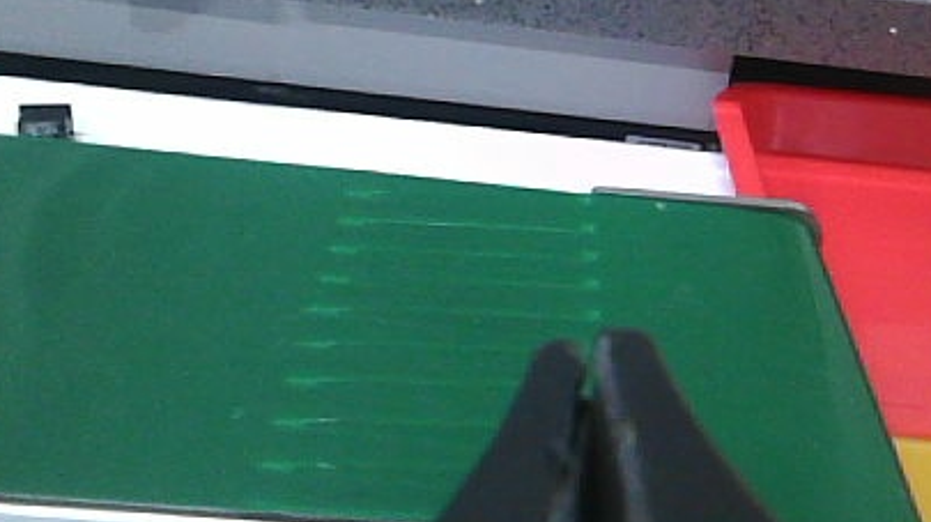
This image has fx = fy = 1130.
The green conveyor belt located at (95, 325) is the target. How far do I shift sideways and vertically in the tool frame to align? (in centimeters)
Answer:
left 12.9; down 8.0
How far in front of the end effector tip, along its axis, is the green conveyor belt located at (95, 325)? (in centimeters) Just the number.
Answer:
15.3
